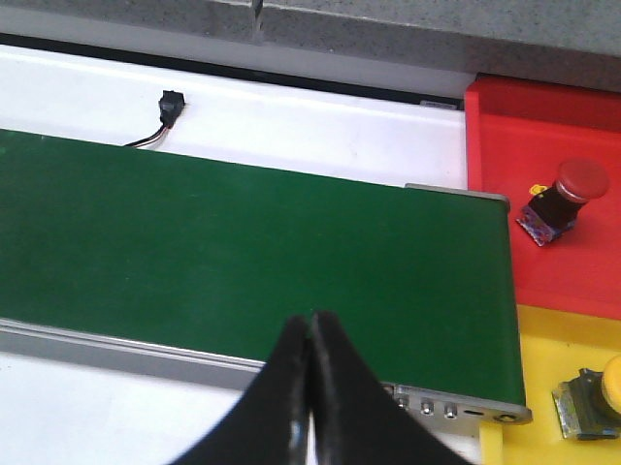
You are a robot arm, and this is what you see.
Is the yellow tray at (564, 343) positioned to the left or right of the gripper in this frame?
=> For the yellow tray at (564, 343), it's right.
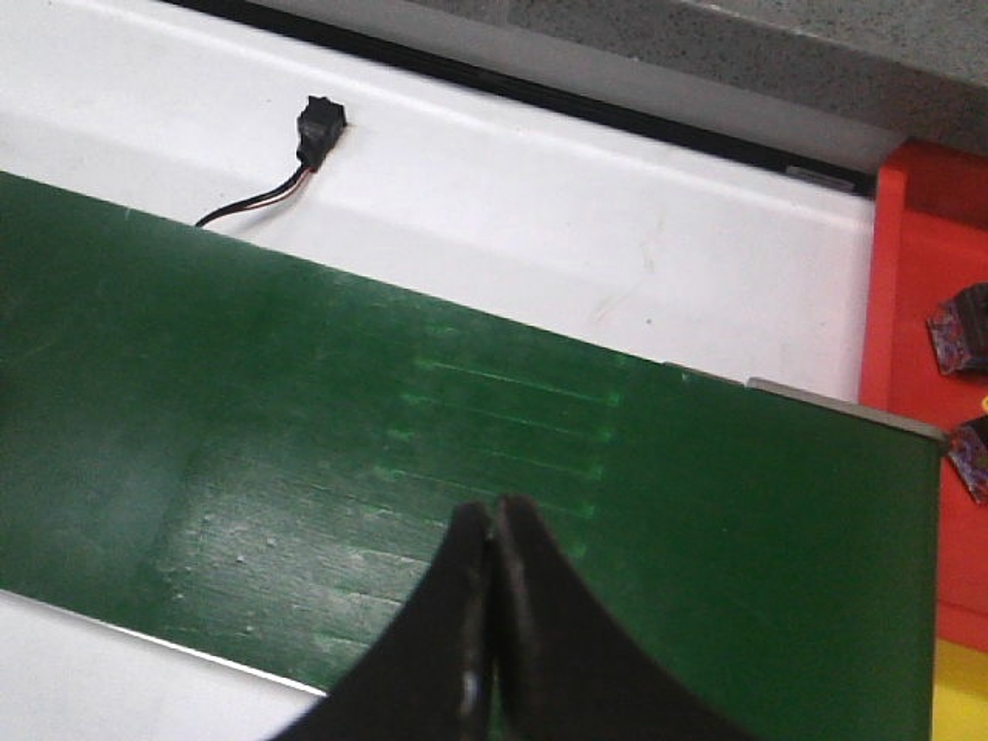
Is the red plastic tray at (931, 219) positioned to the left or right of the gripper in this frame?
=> For the red plastic tray at (931, 219), it's right.
